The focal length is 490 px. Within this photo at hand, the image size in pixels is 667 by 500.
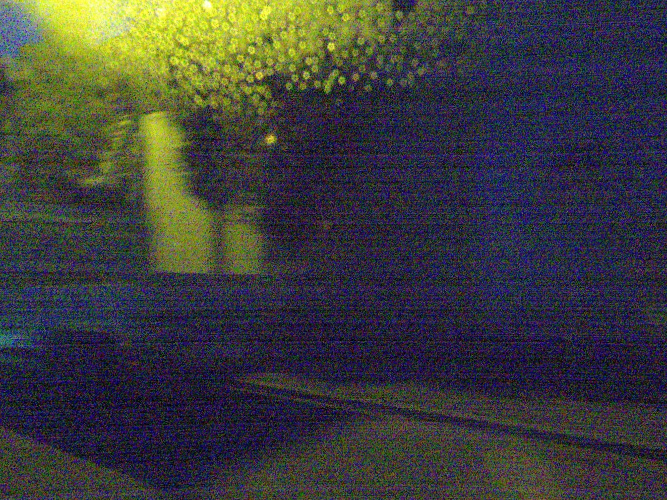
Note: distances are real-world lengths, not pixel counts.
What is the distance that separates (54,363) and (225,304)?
1947mm

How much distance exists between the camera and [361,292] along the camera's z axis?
10.6 m

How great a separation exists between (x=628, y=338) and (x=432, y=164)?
4.59 metres

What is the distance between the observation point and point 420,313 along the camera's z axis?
9719 millimetres

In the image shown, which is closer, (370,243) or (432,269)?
(432,269)

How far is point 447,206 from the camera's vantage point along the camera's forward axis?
31.0ft

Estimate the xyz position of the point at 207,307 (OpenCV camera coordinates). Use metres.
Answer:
(-1.25, 0.55, 5.05)

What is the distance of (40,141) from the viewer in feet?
46.1

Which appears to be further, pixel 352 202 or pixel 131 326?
pixel 352 202

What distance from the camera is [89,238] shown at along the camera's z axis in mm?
7213

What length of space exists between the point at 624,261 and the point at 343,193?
503 centimetres

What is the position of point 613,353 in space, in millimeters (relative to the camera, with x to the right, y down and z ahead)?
(4280, 1519, 7215)

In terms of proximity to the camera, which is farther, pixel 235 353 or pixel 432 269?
pixel 432 269

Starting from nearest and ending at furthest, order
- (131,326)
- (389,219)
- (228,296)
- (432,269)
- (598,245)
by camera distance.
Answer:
1. (131,326)
2. (228,296)
3. (598,245)
4. (432,269)
5. (389,219)

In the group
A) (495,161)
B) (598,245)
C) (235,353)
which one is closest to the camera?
(235,353)

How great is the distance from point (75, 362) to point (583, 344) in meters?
7.27

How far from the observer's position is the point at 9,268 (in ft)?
21.0

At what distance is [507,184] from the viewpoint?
8.73 meters

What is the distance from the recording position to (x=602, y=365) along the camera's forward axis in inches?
258

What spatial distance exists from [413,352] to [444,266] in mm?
2176

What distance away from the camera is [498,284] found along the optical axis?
8799 millimetres

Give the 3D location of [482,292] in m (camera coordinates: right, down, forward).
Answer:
(2.77, 0.76, 8.97)

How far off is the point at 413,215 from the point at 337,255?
2.05m
